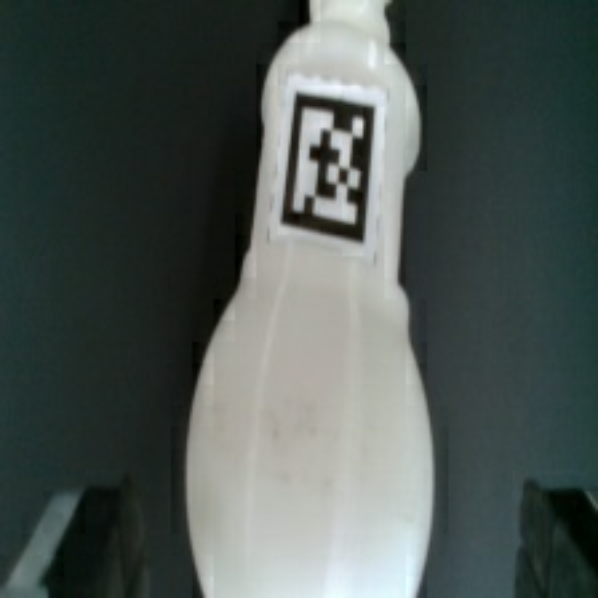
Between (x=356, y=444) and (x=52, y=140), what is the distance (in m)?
0.120

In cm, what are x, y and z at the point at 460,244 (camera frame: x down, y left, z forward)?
(-1.0, -5.3, 14.3)

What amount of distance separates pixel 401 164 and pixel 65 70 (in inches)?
4.51

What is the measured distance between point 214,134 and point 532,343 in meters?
0.113

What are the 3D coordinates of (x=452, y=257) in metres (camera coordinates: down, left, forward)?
(-0.007, -0.050, 0.142)

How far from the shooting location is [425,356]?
0.459ft

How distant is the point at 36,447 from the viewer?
0.443ft

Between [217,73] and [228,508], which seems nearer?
[228,508]

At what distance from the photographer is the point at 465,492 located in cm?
13.7

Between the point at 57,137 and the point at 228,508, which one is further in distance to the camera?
the point at 57,137

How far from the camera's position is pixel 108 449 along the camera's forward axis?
0.136m

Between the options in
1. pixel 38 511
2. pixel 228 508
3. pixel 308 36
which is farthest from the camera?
pixel 38 511

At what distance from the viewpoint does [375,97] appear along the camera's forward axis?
0.331 feet

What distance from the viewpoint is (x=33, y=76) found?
14.3cm

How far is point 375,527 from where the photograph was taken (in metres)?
0.082

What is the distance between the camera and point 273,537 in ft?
0.263

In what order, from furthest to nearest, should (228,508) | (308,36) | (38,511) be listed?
(38,511)
(308,36)
(228,508)

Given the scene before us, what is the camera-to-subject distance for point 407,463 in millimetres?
86

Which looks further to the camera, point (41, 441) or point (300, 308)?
point (41, 441)

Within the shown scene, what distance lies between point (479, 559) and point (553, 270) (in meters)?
0.060

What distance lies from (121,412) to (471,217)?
12.1 centimetres

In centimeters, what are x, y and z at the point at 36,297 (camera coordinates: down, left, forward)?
(0.1, 8.7, 13.8)

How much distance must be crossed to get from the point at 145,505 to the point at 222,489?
0.207 ft
